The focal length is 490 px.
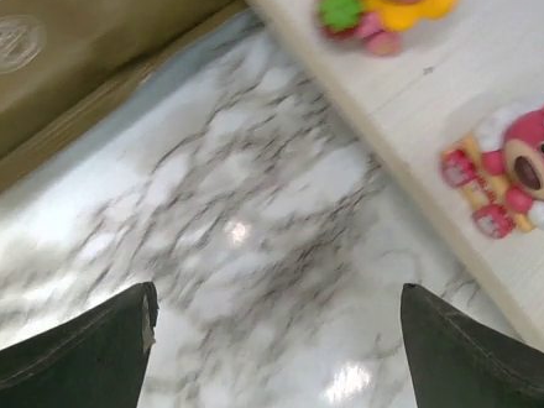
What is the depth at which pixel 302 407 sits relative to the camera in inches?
9.84

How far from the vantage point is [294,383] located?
252mm

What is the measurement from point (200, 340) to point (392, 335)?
0.348 ft

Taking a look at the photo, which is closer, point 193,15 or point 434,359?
point 434,359

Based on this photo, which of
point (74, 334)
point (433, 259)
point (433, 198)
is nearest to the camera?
point (74, 334)

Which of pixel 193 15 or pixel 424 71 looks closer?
pixel 424 71

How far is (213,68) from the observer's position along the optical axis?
0.278 metres

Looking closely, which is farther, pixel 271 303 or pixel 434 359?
pixel 271 303

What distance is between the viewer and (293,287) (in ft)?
0.858

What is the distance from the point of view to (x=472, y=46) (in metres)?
0.233

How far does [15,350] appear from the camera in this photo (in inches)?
3.72

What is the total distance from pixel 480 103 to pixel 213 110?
139mm

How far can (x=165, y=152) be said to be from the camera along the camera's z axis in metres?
0.264

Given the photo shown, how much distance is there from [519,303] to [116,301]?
0.578 ft

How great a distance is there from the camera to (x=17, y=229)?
24.4 cm

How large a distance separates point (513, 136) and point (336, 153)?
0.112m

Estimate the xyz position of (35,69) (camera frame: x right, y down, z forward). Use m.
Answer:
(-0.100, -0.056, 0.212)

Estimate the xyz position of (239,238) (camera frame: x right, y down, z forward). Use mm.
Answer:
(-17, 19, 262)

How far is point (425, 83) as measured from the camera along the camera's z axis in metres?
0.225

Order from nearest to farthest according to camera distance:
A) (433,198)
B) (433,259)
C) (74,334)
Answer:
(74,334) < (433,198) < (433,259)

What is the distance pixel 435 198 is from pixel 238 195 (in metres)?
0.105

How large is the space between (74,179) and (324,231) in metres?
0.134

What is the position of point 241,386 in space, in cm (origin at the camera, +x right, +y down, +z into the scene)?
(-1.6, 9.5, 24.7)
